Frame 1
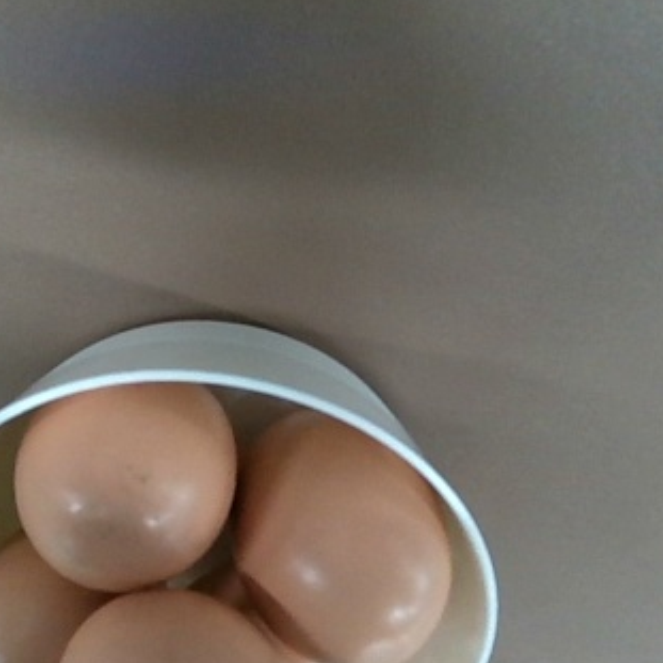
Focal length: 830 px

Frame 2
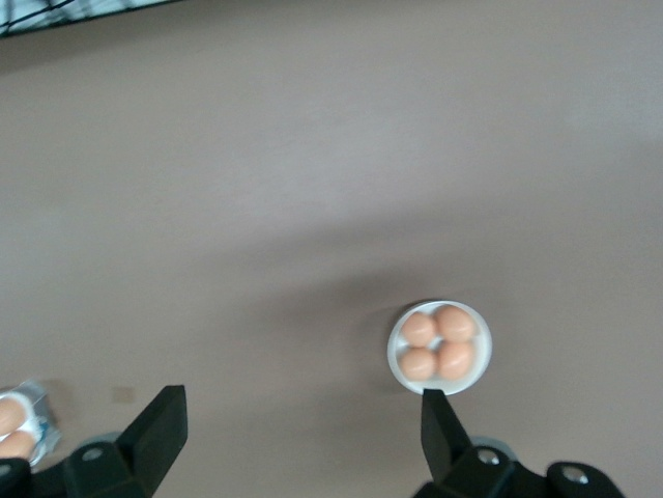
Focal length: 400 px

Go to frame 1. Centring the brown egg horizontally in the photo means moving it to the right.
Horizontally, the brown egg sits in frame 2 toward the right.
